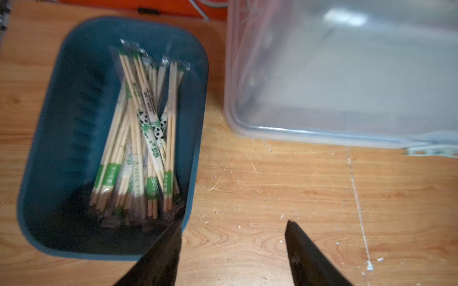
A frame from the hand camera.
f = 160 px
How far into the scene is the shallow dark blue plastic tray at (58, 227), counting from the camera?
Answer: approximately 6.7 in
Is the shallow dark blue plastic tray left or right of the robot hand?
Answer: left
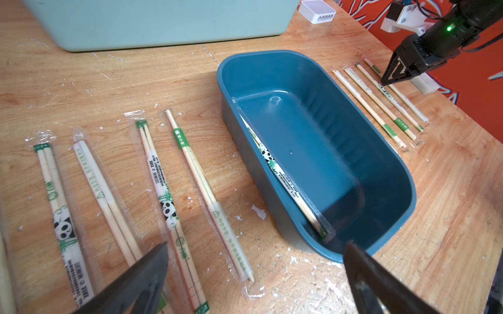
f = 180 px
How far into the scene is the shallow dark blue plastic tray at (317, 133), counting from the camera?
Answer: approximately 11.0 in
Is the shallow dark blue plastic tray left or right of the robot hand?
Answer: right
